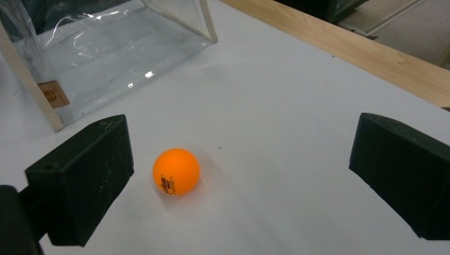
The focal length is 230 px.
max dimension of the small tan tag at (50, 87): 30 mm
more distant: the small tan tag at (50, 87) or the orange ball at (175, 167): The small tan tag
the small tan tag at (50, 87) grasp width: 18 mm
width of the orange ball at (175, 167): 38 mm
